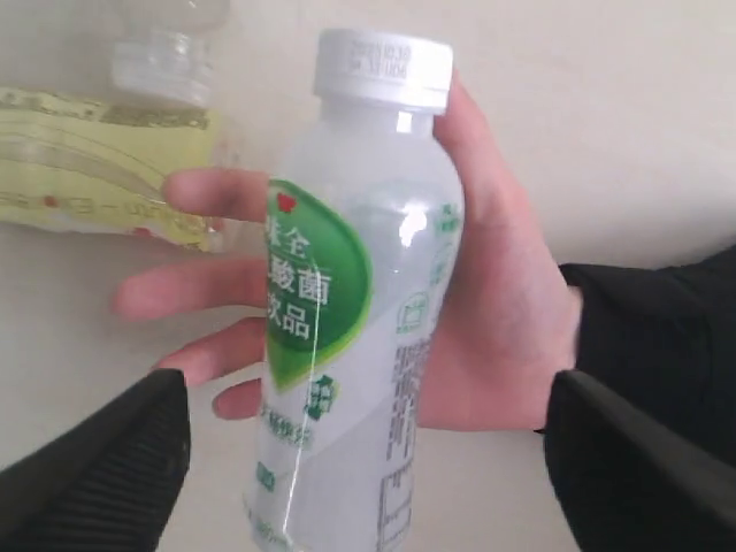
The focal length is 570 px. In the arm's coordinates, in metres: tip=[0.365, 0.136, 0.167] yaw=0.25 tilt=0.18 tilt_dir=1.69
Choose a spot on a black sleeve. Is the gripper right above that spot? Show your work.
Black sleeve: at (658, 328)
Where the gripper would land: (358, 340)
Error right in the image ≈ 0.117 m
Error up in the image ≈ -0.011 m (measured in the arm's xy plane; from this camera angle, the point appears above the landing spot)
Image right, in the arm's axes = (cos(yaw), sin(yaw)) = (cos(0.25), sin(0.25)) = (0.969, 0.247)
Image up, in the arm's axes = (-sin(yaw), cos(yaw)) = (-0.247, 0.969)
Move = error right * image right + error up * image up = 0.117 * (0.969, 0.247) + (-0.011) * (-0.247, 0.969) = (0.116, 0.018) m
Goal = tip + move = (0.365, 0.136) + (0.116, 0.018) = (0.481, 0.154) m
Length of the move = sqrt(0.116^2 + 0.018^2) = 0.117 m
Lined up (within 0.02 m)? 0.117 >= 0.02, so no
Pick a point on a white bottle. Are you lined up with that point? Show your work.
White bottle: at (366, 207)
Where the gripper would land: (358, 340)
Error right in the image ≈ 0.001 m
Error up in the image ≈ 0.039 m
Image right, in the arm's axes = (cos(yaw), sin(yaw)) = (cos(0.25), sin(0.25)) = (0.969, 0.247)
Image up, in the arm's axes = (-sin(yaw), cos(yaw)) = (-0.247, 0.969)
Move = error right * image right + error up * image up = 0.001 * (0.969, 0.247) + 0.039 * (-0.247, 0.969) = (-0.009, 0.038) m
Goal = tip + move = (0.365, 0.136) + (-0.009, 0.038) = (0.356, 0.174) m
Length of the move = sqrt((-0.009)^2 + 0.038^2) = 0.039 m
Lined up (within 0.02 m)? 0.039 >= 0.02, so no
